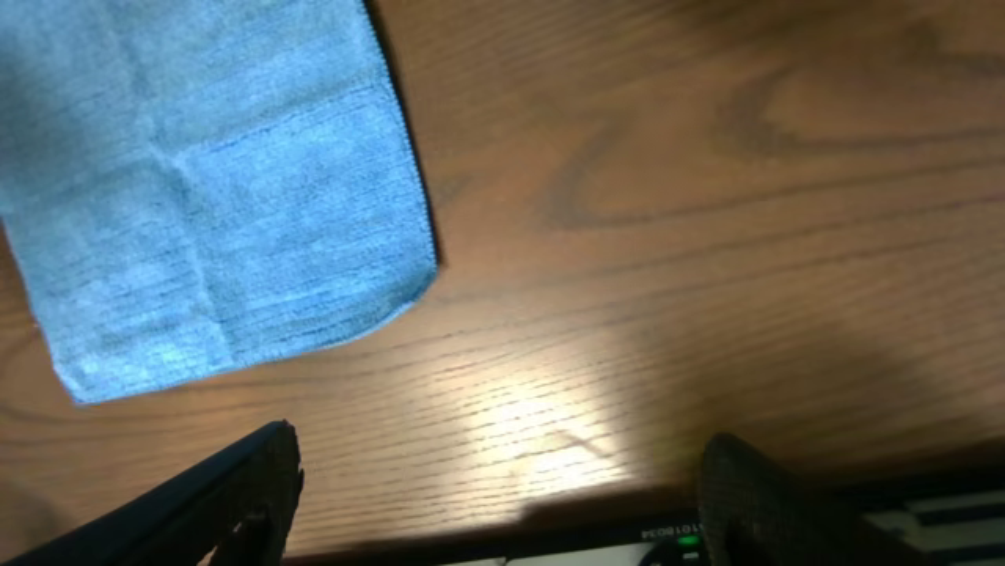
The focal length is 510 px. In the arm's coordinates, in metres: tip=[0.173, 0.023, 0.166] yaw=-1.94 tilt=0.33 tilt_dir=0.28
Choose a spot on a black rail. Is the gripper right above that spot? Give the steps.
Black rail: at (936, 486)
Going straight down, the gripper lands at: (567, 290)
Offset right in the image ≈ 0.168 m
Offset up in the image ≈ -0.076 m
Image right, in the arm's axes = (cos(yaw), sin(yaw)) = (cos(-1.94), sin(-1.94)) = (-0.361, -0.933)
Image up, in the arm's axes = (-sin(yaw), cos(yaw)) = (0.933, -0.361)
Move = offset right · image right + offset up · image up = 0.168 · (-0.361, -0.933) + (-0.076) · (0.933, -0.361) = (-0.132, -0.129) m
Goal = tip + move = (0.173, 0.023) + (-0.132, -0.129) = (0.041, -0.106) m
Length of the move = √((-0.132)² + (-0.129)²) = 0.185 m
Lined up (within 0.02 m)? 0.185 ≥ 0.02, so no
